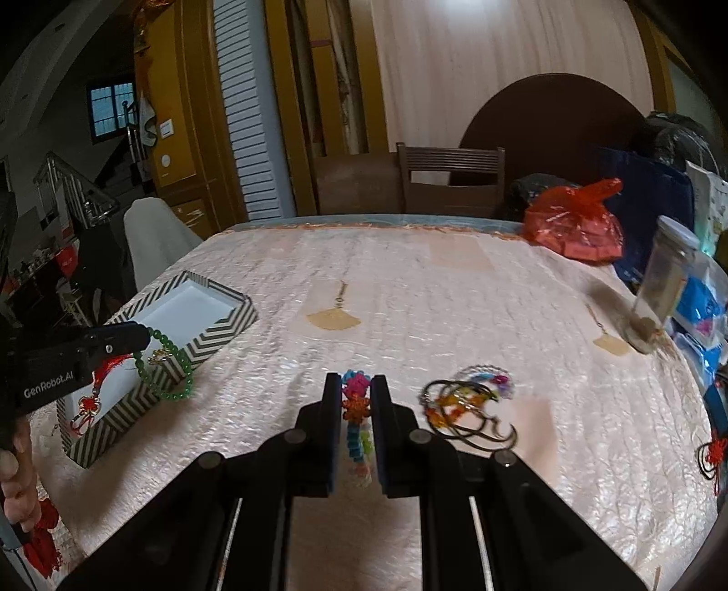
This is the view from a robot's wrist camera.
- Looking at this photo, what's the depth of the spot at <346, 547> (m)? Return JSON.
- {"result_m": 0.145}
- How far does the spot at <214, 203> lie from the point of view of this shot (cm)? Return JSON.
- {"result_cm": 114.9}
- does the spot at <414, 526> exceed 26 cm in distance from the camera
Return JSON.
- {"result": false}
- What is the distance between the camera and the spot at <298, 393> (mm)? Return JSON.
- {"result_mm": 268}
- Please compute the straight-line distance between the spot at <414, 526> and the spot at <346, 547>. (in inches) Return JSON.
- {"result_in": 2.0}
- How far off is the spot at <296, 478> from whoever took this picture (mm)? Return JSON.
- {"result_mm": 68}
